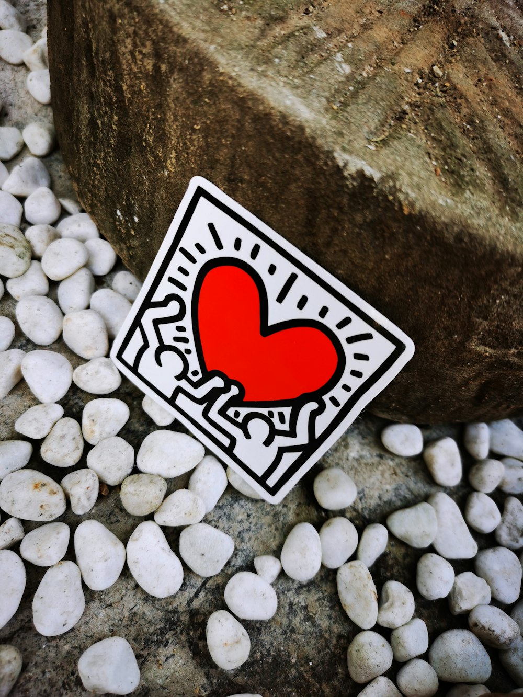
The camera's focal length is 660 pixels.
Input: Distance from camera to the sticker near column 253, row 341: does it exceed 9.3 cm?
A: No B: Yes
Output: B
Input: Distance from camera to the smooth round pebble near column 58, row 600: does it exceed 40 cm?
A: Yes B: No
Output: B
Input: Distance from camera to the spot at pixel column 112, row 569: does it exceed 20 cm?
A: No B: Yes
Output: A
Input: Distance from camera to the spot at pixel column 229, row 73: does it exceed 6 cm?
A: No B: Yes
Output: B
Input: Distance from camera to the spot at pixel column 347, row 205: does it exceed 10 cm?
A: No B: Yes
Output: B
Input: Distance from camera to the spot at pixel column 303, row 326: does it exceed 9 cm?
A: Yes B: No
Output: A
